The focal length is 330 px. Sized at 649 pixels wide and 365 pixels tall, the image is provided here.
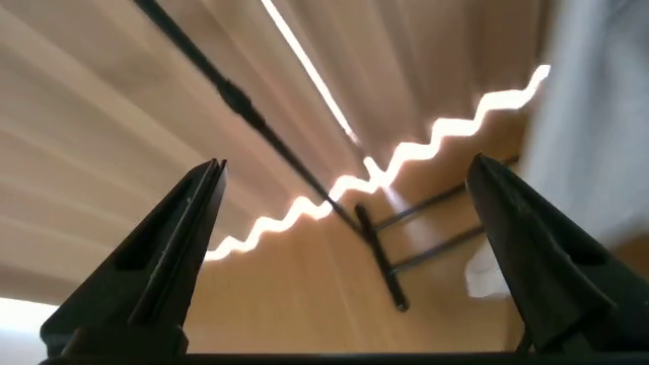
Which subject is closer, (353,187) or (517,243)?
(517,243)

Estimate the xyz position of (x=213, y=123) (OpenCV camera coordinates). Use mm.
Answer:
(-286, -154, 883)

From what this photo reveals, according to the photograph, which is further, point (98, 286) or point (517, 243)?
point (517, 243)

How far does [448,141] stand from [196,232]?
114.3cm

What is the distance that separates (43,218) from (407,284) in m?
1.088

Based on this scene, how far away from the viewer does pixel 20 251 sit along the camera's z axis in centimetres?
103.0

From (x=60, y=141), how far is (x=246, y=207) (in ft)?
1.924

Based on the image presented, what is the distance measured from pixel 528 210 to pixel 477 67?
0.957 metres

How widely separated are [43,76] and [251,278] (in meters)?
0.906

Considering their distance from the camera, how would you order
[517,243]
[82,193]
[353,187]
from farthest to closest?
[353,187], [82,193], [517,243]

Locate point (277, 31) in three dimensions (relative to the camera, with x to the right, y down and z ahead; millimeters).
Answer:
(-92, -317, 703)

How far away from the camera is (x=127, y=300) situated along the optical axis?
0.088 m

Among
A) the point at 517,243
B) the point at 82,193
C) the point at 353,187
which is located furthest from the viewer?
the point at 353,187

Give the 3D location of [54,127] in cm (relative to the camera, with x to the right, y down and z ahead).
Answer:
(-61.4, -12.3, 75.7)

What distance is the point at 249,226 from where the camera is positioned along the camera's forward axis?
1.311 m

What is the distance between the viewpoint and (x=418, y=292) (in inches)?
38.63

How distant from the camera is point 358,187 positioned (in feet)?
3.995

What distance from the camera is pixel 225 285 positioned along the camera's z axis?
1.334 m

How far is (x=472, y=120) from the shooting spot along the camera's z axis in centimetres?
111.6

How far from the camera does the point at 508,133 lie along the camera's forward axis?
1063 mm

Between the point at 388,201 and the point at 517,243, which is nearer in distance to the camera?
the point at 517,243

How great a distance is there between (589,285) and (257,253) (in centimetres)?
131.0

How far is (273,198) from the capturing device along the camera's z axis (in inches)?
47.84
